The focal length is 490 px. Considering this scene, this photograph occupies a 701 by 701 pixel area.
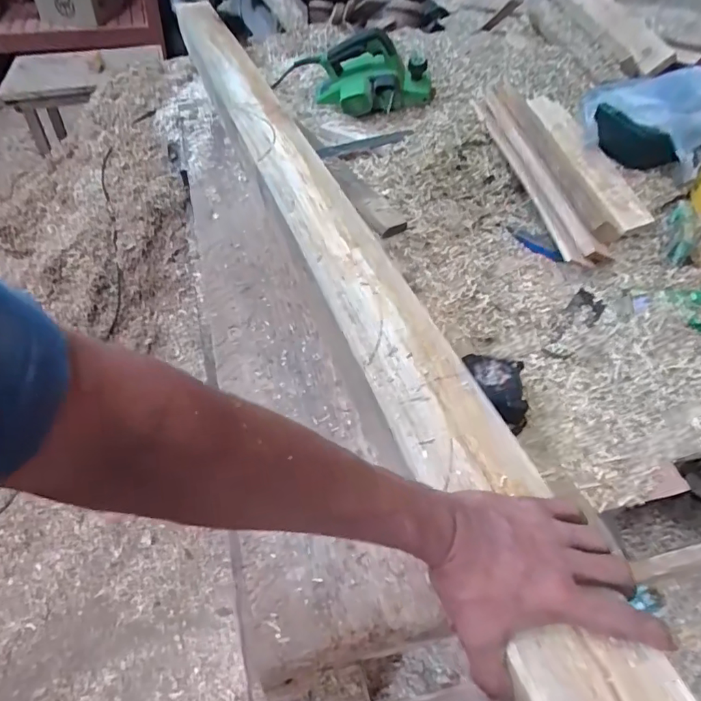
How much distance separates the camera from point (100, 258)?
138.5 centimetres

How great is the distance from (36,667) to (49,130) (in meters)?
2.057

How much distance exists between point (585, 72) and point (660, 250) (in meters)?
0.506

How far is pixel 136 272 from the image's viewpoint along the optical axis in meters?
1.410

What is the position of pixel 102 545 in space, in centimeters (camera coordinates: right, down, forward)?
(-62.5, 49.0, 118.4)

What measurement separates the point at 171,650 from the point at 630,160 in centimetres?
132.0

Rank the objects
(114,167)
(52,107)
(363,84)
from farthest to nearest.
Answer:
(52,107) > (114,167) > (363,84)

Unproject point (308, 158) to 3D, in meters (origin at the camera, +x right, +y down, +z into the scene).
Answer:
(-0.075, -0.331, 0.837)

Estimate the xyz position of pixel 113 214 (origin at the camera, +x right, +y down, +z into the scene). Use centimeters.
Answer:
(-71.4, -40.9, 140.9)

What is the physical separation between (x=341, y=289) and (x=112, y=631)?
99.4 cm

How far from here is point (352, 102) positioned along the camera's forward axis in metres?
1.089

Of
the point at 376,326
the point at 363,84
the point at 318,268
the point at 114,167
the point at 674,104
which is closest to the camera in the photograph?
the point at 376,326

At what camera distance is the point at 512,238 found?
2.796 ft

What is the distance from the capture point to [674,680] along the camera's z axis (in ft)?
1.247

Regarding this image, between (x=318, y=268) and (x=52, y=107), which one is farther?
(x=52, y=107)

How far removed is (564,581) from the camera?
14.72 inches

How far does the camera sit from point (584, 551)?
15.96 inches

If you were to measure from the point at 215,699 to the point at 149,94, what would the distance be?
1554mm

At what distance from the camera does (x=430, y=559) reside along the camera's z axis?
0.376 metres

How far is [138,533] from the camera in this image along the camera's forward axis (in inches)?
48.13

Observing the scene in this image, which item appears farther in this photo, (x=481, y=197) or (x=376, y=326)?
(x=481, y=197)

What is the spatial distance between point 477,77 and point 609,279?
0.606m

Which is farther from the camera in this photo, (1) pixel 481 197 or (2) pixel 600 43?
(2) pixel 600 43
